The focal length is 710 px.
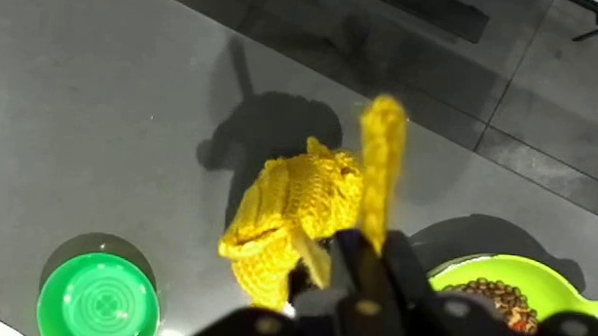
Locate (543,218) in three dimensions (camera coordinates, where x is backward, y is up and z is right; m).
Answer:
(-0.756, -0.053, 0.251)

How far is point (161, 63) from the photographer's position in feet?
2.389

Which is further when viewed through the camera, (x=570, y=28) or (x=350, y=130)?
(x=570, y=28)

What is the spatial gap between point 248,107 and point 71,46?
0.629ft

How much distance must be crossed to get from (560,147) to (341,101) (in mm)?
1157

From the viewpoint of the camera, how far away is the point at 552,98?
5.734ft

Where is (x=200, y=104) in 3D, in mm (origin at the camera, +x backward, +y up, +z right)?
(-730, 65, -102)

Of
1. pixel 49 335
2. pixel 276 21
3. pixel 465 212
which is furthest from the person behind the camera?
pixel 276 21

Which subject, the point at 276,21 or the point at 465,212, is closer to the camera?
the point at 465,212

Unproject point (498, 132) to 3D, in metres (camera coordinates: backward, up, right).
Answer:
(-1.730, 0.081, 0.466)

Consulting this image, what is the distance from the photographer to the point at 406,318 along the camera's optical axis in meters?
0.134

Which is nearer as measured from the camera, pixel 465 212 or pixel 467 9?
pixel 465 212

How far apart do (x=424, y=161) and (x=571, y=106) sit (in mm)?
1136

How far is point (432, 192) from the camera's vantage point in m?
0.748

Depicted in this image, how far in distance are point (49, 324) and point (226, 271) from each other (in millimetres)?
185

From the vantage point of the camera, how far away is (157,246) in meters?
0.728

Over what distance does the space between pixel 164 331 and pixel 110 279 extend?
0.080 metres

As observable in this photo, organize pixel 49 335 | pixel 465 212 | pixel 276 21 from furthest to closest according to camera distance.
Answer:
pixel 276 21 → pixel 465 212 → pixel 49 335

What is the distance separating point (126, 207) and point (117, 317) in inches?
4.44

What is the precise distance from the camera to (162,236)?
72.8cm

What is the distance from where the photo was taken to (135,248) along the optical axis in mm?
727

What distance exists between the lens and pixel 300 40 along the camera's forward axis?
169.4 cm

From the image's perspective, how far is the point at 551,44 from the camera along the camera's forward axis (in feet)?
5.745
